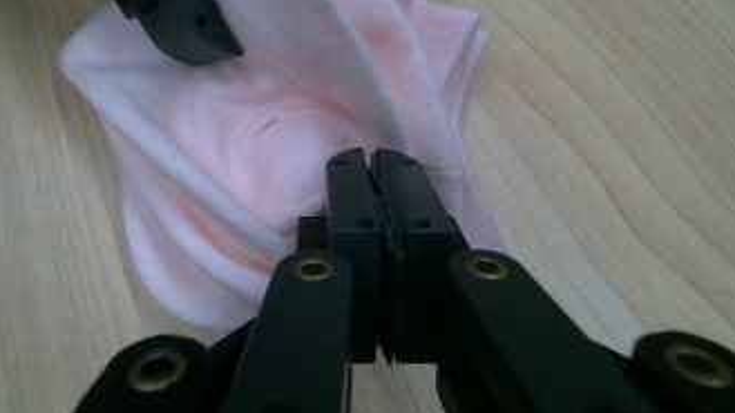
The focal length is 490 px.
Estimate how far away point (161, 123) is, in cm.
10.5
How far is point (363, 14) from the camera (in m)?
0.105
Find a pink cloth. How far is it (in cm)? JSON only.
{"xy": [349, 77], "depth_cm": 9.6}
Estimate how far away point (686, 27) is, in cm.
15.6
